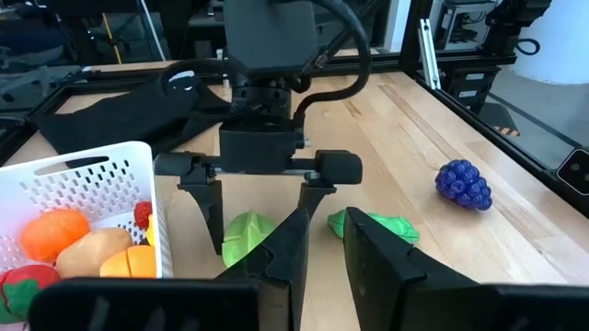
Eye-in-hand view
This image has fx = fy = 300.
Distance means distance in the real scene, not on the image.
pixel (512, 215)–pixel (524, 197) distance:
4.4 cm
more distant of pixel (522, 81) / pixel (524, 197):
pixel (522, 81)
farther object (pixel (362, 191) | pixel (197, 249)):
pixel (362, 191)
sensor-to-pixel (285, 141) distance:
21.2 cm
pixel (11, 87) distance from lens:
251.3 cm
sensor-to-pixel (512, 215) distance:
33.8 cm
